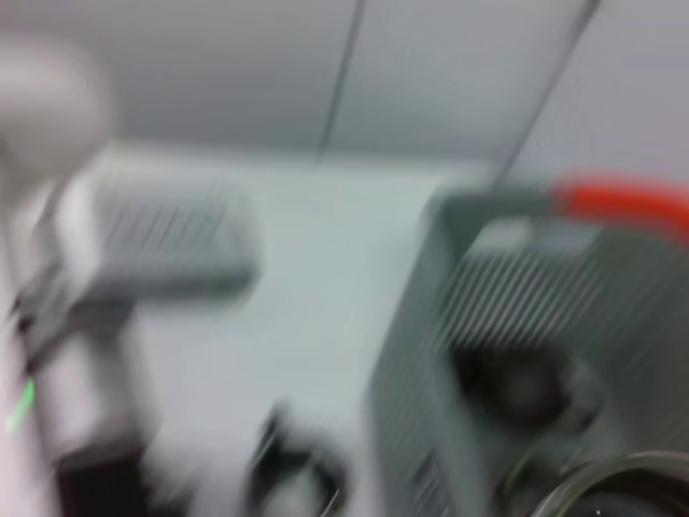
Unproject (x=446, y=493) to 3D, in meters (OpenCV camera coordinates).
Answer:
(0.056, 0.138, 0.391)

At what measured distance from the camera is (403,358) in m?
0.469

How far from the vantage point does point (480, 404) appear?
565mm

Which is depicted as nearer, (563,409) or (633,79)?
(563,409)

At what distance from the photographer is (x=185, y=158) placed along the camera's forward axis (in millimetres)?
684

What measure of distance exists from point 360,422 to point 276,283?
153 mm

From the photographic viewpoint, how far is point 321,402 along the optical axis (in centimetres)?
53.7

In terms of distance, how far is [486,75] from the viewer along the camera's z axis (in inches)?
32.45

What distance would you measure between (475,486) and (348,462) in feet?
0.556

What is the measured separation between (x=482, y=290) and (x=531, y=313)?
6.5 centimetres

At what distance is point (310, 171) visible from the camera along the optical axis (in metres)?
0.714

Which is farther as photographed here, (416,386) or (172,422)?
(172,422)

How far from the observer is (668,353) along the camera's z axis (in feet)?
1.823

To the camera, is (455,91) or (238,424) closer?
(238,424)

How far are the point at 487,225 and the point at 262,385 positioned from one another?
222 millimetres

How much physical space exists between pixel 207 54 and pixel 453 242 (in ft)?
1.400

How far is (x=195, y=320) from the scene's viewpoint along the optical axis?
0.560m

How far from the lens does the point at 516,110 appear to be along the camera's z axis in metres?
0.861

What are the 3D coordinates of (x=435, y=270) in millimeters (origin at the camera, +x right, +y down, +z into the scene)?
(53, 6, 412)

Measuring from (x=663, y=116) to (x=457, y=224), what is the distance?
29.0 cm

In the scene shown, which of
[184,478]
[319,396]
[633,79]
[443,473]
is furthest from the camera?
[633,79]

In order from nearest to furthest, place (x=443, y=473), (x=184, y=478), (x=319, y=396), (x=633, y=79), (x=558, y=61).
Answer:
(x=443, y=473), (x=184, y=478), (x=319, y=396), (x=633, y=79), (x=558, y=61)

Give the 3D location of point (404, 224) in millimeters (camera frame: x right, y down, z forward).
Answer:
(56, -40, 696)
